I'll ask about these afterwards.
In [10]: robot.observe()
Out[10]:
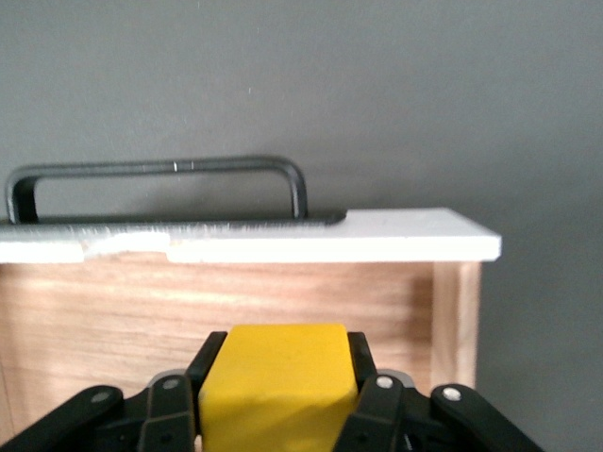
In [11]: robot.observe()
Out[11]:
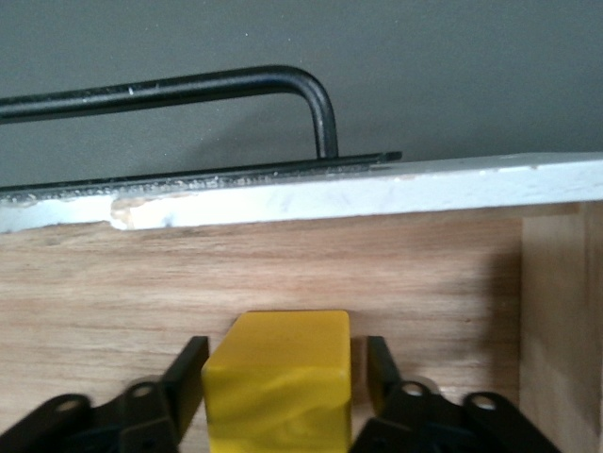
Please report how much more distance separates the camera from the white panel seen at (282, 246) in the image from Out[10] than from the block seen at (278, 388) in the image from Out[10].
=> 4.9 cm
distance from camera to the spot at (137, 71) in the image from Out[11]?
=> 25.6 cm
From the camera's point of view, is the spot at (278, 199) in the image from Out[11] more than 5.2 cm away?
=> Yes
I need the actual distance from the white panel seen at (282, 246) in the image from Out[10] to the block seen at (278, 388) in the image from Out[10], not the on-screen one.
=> 6.2 cm
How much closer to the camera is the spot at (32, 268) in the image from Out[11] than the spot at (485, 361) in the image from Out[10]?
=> 18.8 cm
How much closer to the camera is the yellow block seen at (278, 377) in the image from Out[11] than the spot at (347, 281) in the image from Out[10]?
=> 10.2 cm
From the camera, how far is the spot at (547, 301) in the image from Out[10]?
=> 33.5 cm
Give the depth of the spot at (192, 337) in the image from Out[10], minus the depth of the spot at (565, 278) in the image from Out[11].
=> 11.0 cm
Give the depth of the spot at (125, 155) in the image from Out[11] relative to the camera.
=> 27.1 cm
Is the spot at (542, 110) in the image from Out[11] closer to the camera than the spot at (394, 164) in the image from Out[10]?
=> Yes
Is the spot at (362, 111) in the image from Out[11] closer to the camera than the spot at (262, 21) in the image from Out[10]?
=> Yes
